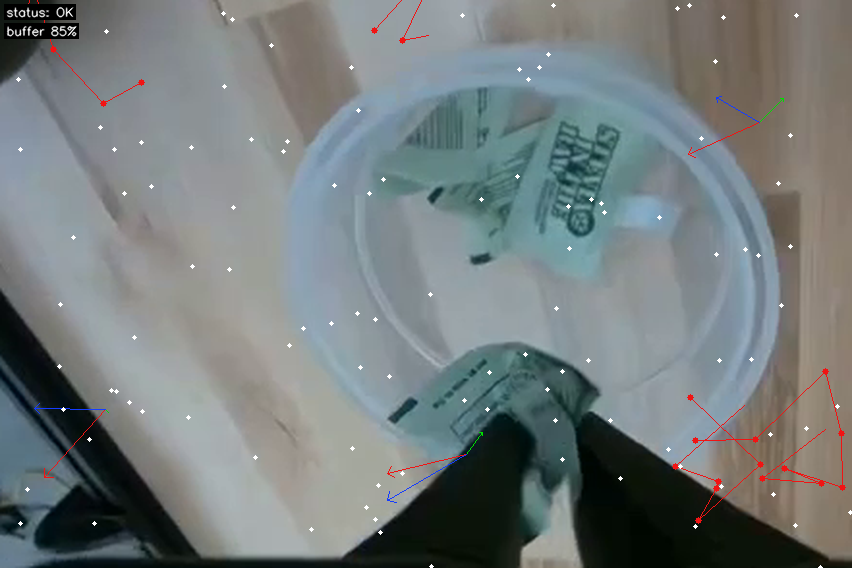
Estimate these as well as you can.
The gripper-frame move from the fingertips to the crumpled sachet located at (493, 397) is 1.0 cm left, 0.7 cm up and 0.2 cm forward.
